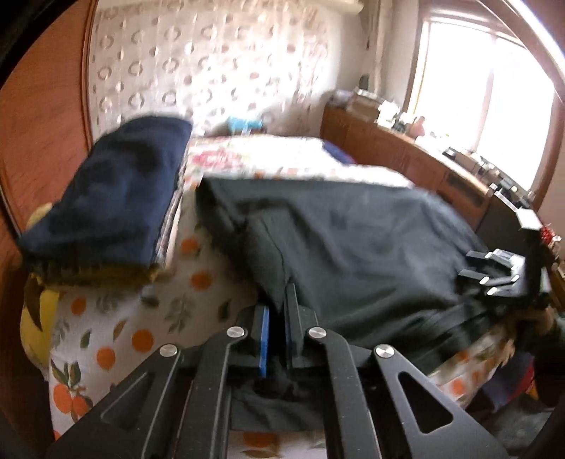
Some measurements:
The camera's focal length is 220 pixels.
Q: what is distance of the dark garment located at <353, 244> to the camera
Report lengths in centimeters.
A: Roughly 24.1 centimeters.
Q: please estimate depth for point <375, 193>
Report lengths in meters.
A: Roughly 0.364 meters.
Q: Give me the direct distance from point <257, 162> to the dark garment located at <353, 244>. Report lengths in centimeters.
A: Roughly 88.2 centimeters.
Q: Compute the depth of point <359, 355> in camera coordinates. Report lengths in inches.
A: Roughly 2.8 inches.
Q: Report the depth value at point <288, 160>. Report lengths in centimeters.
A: Roughly 109.3 centimeters.
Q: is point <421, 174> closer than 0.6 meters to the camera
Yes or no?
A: No.
